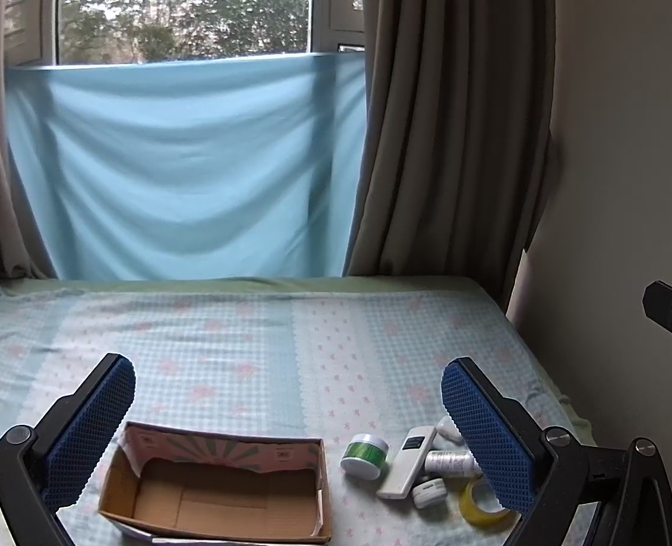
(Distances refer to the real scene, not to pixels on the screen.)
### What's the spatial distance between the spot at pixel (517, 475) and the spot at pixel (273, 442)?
My estimate is 14.1 inches.

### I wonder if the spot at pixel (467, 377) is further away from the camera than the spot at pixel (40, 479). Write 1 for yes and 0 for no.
1

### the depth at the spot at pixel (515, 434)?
3.3 inches from the camera.

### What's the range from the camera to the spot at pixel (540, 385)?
Looks like 22.5 inches.

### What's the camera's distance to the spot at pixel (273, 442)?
I'd say 15.1 inches.

